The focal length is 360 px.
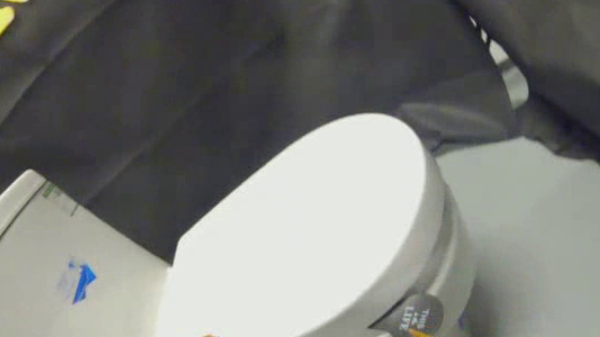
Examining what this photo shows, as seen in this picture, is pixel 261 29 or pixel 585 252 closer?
pixel 585 252

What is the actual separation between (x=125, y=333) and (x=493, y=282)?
65.5 centimetres

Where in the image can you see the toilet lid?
[303,234]

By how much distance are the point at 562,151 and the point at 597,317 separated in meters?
0.504

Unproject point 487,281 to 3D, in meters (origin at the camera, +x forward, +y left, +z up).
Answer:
(0.603, -0.364, -0.245)

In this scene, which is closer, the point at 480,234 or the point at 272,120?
the point at 480,234

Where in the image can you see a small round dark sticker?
(412,315)

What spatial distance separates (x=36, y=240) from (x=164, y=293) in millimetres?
224

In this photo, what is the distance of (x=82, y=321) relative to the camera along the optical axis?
387mm

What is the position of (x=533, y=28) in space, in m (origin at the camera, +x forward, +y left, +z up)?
(0.537, -0.439, 0.322)

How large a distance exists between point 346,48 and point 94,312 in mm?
923

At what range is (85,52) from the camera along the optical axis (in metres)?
0.782

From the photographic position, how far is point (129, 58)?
839 mm

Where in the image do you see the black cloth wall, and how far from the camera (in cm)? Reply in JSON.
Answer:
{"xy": [257, 12], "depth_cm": 88.5}

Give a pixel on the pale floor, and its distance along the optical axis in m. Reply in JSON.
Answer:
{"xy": [594, 261], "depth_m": 0.477}

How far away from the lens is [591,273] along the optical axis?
0.464m

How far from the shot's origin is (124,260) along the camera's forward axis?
1.807ft

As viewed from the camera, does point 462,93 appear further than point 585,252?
Yes

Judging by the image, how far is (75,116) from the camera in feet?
2.812

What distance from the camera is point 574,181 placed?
0.651 meters

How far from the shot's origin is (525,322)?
48.2cm
